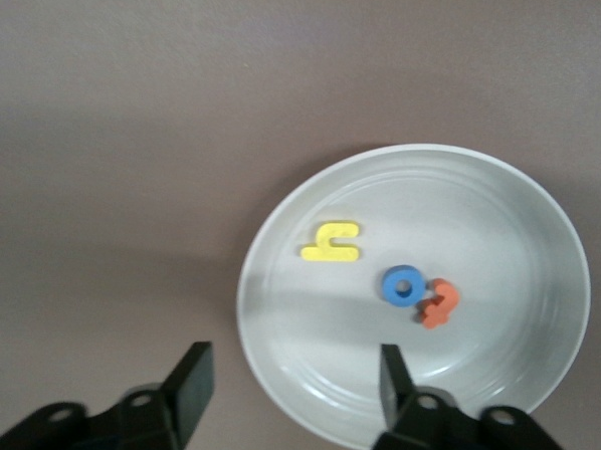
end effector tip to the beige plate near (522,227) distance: 6 inches.
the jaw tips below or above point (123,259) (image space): Below.
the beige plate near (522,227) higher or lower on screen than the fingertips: Higher.
